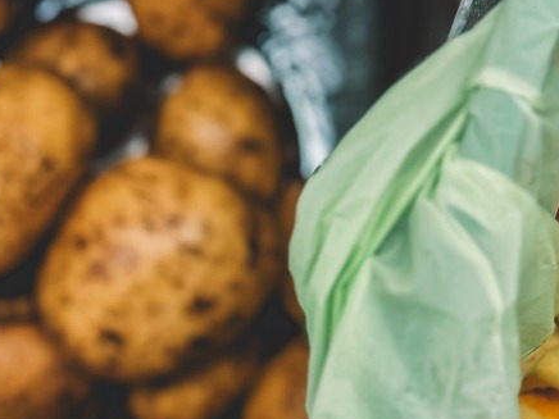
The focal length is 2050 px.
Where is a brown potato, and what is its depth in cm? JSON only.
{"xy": [155, 271], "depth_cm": 68.4}
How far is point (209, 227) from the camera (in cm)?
68.7
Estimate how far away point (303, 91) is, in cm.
78.5
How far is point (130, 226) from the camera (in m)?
0.683
